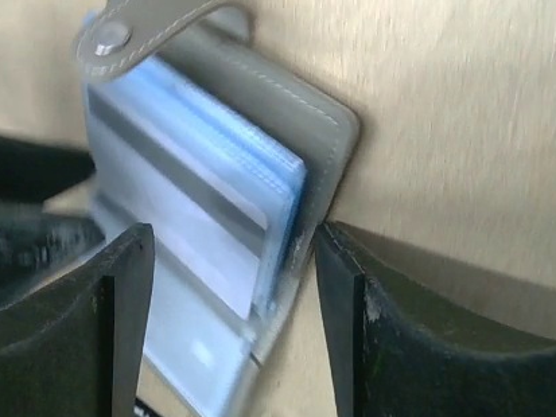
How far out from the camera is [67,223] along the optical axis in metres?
0.171

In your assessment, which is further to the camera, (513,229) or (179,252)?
(179,252)

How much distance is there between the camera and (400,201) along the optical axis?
134 millimetres

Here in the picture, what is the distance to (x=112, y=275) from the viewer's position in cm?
10.1

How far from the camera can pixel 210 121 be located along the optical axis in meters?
0.147

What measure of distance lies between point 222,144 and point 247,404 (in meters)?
0.122

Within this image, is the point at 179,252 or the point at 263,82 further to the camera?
the point at 179,252

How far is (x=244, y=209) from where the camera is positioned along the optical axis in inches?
5.91

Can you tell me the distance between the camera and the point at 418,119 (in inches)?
4.82

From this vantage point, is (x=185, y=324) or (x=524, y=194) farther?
(x=185, y=324)

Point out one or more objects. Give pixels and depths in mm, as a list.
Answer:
- snap strap (148,28): 124 mm
- card holder (242,156): 142 mm

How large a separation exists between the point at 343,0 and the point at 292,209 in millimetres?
53

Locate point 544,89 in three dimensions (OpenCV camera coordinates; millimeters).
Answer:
(51, -23, 104)

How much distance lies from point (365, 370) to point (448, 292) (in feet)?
0.167

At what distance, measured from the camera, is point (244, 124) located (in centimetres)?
14.0

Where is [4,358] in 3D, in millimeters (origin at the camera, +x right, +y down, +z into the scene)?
(-29, 16, 54)

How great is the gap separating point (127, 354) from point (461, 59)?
93 mm

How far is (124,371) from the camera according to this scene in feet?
0.356
